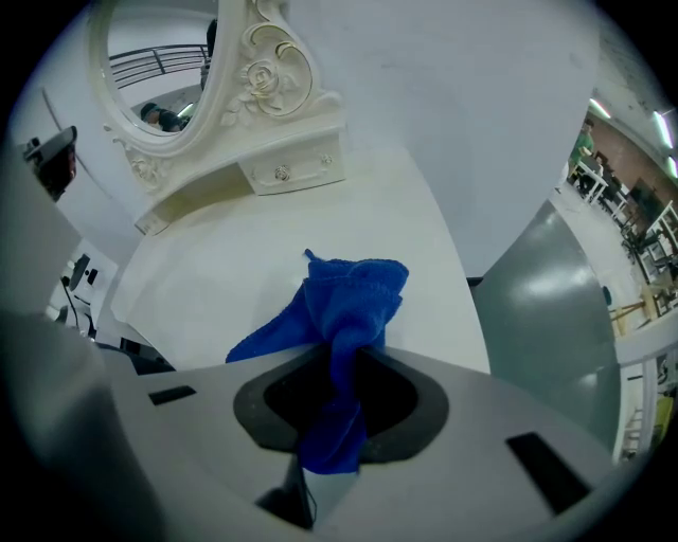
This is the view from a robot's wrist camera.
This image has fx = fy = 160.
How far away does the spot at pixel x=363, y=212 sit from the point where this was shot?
Roughly 192 mm from the viewpoint.
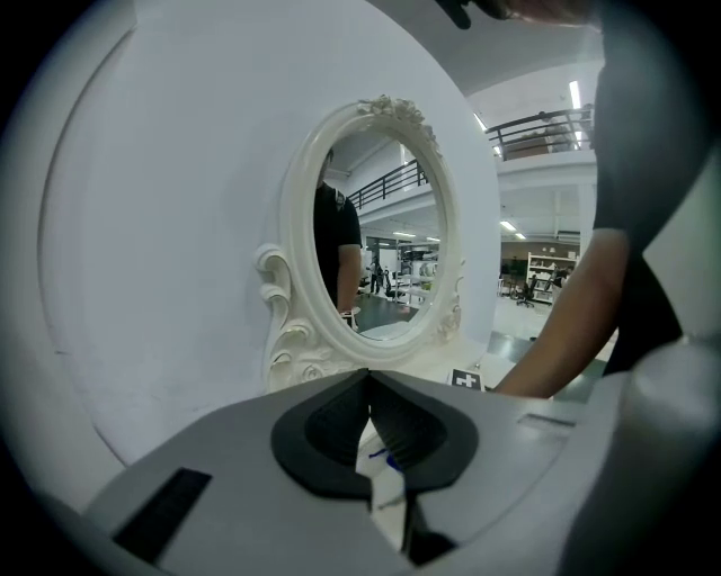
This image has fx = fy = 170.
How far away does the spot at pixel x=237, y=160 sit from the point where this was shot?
Roughly 217 mm from the viewpoint.
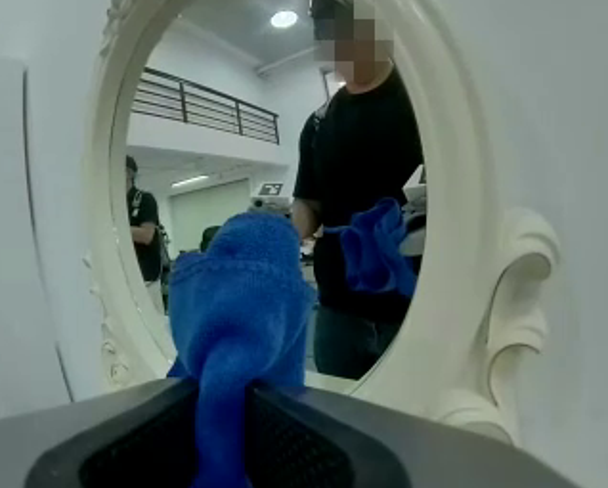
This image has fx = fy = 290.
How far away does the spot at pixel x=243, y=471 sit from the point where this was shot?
Roughly 94 mm from the viewpoint.
